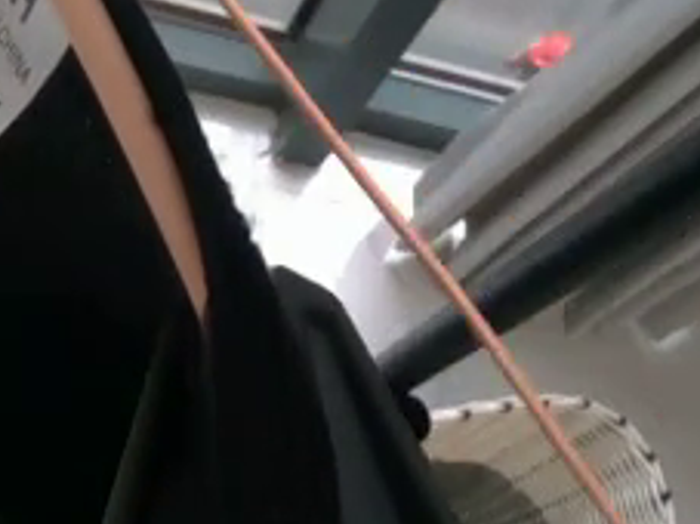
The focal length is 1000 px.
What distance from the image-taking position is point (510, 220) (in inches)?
48.78

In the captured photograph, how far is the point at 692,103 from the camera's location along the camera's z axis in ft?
3.439

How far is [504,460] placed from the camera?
0.927m

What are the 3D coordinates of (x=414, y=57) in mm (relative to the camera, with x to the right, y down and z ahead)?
(80, -275, 1407)

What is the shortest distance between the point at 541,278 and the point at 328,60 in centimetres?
91.3

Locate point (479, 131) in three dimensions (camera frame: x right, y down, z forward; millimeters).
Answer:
(145, -153, 1235)

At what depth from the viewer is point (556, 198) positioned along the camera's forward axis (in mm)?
1176

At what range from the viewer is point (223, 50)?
4.319 feet

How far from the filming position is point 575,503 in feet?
3.038

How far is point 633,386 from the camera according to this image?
55.96 inches

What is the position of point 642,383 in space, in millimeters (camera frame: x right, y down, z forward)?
(383, 164, 1427)

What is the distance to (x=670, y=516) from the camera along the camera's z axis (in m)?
0.840

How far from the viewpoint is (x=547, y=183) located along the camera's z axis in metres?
1.177
